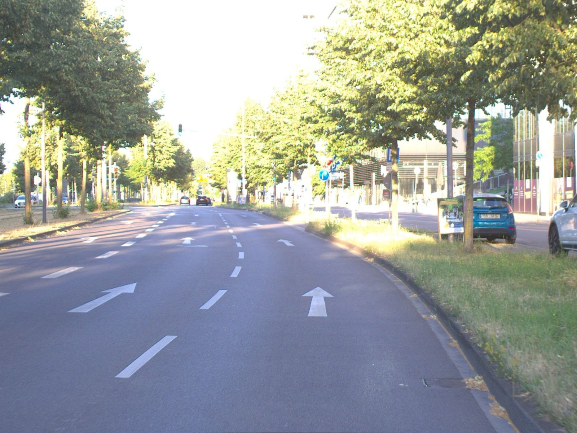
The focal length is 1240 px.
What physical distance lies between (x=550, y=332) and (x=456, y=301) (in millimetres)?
4157

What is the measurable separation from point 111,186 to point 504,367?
66.8m

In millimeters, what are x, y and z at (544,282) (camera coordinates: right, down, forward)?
(3788, 965, 18273)

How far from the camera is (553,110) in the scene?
1624 centimetres

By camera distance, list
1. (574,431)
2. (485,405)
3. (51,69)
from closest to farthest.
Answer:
(574,431) < (485,405) < (51,69)

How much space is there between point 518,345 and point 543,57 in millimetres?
5579

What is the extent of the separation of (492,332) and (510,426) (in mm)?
3614

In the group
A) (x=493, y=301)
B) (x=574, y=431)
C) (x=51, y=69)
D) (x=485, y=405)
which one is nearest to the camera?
(x=574, y=431)

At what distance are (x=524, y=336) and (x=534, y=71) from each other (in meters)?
5.38

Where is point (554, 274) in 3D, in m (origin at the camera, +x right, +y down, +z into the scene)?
(4.16, 0.90, 19.33)

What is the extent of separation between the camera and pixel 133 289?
62.0 feet

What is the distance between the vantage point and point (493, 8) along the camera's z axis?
15.8 metres

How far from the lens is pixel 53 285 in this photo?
19.6 m

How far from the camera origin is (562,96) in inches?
616

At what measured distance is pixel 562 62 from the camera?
1594 centimetres

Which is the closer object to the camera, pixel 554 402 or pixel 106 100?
pixel 554 402

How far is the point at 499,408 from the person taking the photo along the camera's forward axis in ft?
30.6

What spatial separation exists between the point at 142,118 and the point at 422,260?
41.9 metres

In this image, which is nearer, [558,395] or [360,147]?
[558,395]

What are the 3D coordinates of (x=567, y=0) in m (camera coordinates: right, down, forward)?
(3.81, -2.93, 16.91)

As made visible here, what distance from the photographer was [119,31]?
179 ft

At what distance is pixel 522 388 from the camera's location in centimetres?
926

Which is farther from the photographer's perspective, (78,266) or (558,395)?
(78,266)
